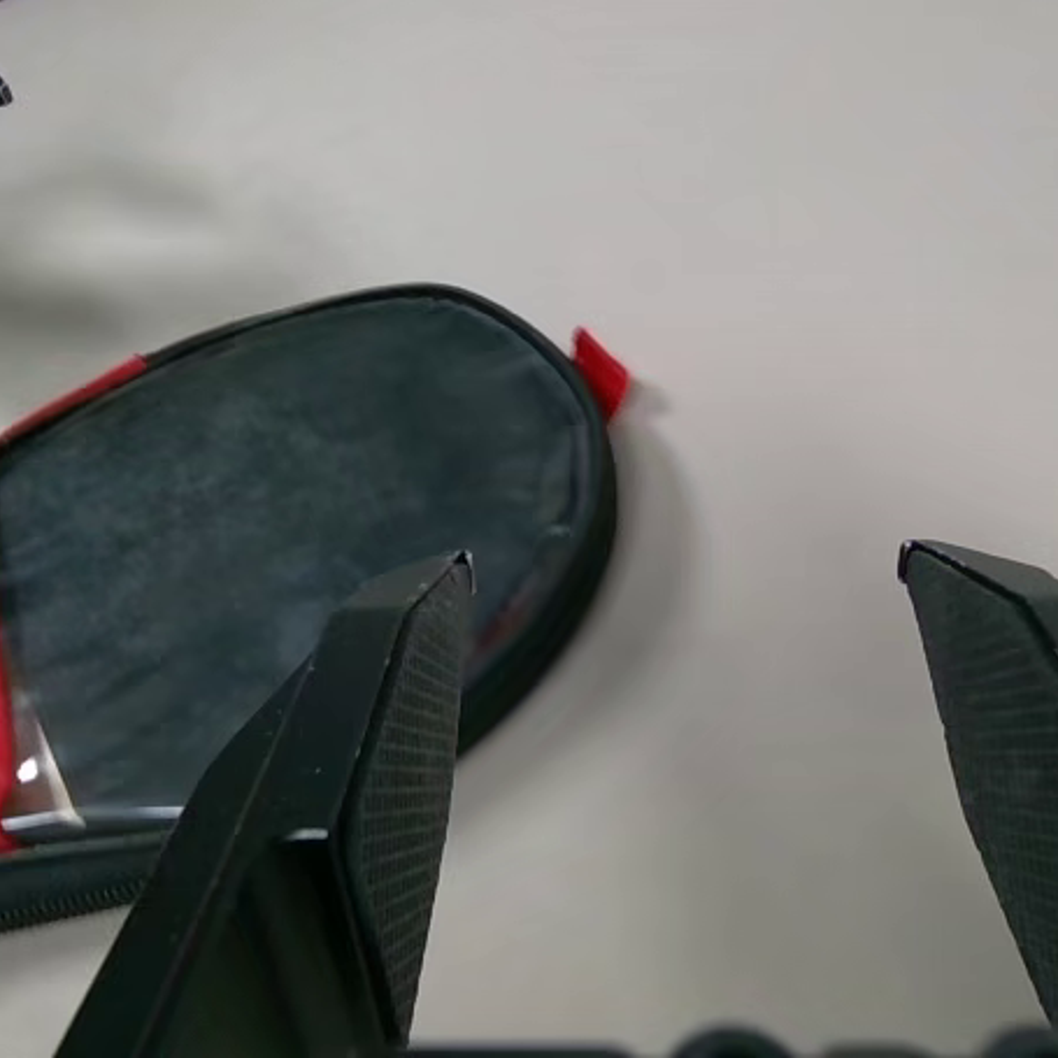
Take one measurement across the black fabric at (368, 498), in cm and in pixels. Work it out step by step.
Actual size ≈ 15.4 cm
Edge pixels: (3, 653), (584, 408)
Size in pixels = √((584 − 3)² + (653 − 408)²) = 631 px
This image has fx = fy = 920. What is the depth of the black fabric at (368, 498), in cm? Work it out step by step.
Distance from the camera = focal length × actual size ÷ size in pixels = 920 × 15.4 ÷ 631 = 22.5 cm
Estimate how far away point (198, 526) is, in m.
0.238
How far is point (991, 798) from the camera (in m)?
0.083
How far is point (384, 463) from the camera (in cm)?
24.2
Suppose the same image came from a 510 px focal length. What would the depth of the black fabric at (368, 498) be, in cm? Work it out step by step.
Distance from the camera = focal length × actual size ÷ size in pixels = 510 × 15.4 ÷ 631 = 12.4 cm
